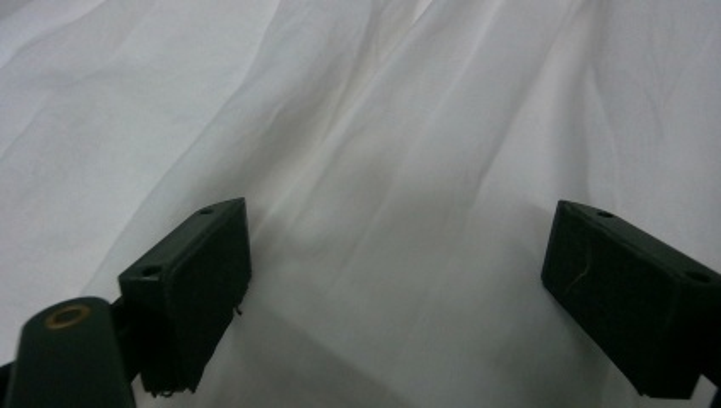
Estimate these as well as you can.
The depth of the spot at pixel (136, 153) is 0.148 m.
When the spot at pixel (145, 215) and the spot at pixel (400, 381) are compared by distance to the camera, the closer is the spot at pixel (400, 381).
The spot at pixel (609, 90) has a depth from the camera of 0.148 m.
